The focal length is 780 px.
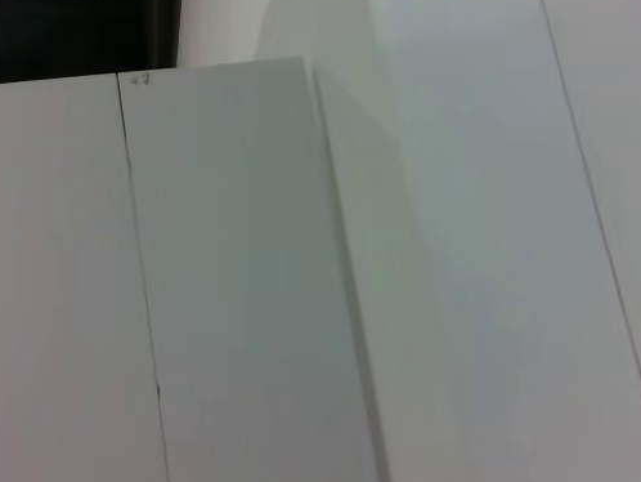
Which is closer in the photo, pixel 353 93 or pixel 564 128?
pixel 564 128

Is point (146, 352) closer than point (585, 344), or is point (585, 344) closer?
point (585, 344)

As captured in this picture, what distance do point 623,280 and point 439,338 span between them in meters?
0.365

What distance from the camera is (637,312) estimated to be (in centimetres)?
56.9

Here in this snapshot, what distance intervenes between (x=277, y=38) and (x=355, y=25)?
0.532 m

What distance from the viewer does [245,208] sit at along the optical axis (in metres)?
1.378

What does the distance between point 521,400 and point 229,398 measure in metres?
0.643

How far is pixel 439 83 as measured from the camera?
0.848 metres

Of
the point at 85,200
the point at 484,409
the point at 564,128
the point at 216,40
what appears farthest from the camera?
the point at 216,40

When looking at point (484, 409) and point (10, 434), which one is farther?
point (10, 434)

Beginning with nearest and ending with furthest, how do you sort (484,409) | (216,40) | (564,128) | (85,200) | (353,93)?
(564,128) < (484,409) < (353,93) < (85,200) < (216,40)

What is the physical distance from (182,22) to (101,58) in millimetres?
1130

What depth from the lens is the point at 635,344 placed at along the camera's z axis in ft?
1.895

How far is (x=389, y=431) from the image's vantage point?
1.153 m

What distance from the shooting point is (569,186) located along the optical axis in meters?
0.632

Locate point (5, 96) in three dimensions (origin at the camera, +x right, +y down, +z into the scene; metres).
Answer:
(-0.575, -0.266, 1.460)

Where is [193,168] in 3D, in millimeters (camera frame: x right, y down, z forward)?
(-227, -131, 1407)

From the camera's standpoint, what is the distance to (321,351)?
4.240ft

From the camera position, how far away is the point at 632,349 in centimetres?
58.0

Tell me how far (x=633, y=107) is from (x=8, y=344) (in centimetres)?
109.5

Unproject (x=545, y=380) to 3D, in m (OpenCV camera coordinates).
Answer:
(0.202, 0.126, 0.699)

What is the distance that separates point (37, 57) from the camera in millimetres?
4109

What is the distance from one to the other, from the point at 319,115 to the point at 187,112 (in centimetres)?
25.1
